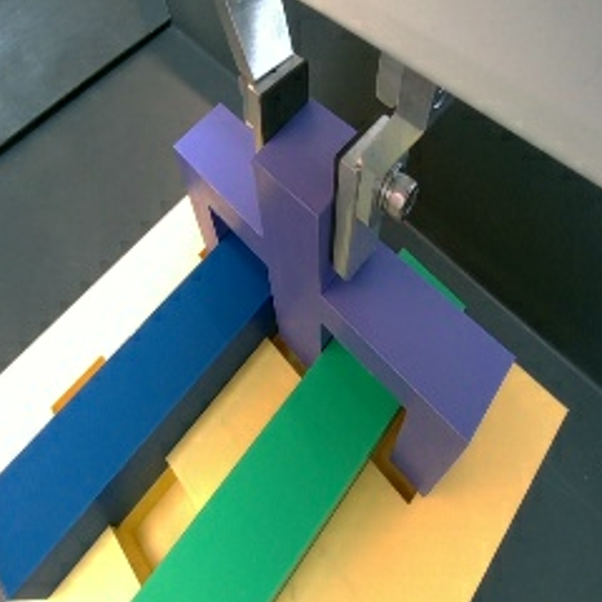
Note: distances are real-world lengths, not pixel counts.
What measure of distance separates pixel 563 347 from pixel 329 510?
0.624 ft

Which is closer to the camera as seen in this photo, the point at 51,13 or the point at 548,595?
the point at 548,595

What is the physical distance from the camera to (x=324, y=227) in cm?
12.9

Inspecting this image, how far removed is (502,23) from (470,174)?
0.200m

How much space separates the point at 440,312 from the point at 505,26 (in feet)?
0.305

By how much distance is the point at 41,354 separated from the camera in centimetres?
21.9

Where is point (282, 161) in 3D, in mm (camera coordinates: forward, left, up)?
(133, 6, 35)

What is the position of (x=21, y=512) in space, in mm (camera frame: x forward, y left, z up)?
(159, 116, -66)

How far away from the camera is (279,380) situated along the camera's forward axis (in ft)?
0.669

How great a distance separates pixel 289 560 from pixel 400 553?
0.053 meters

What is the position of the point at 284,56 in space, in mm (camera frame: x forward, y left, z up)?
(134, 6, 63)

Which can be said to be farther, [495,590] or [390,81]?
[495,590]

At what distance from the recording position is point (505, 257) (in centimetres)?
25.5

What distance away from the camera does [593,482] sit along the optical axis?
0.742ft

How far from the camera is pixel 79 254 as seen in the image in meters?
0.315

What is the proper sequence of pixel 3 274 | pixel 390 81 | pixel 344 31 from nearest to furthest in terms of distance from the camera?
pixel 390 81
pixel 344 31
pixel 3 274

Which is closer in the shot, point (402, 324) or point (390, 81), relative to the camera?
point (390, 81)

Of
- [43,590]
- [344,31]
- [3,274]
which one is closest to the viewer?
[43,590]

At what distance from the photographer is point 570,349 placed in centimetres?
25.0

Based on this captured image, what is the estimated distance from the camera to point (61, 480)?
164 mm

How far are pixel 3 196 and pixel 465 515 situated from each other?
16.11 inches

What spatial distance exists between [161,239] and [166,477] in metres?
0.110

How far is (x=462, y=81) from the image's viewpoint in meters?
0.071
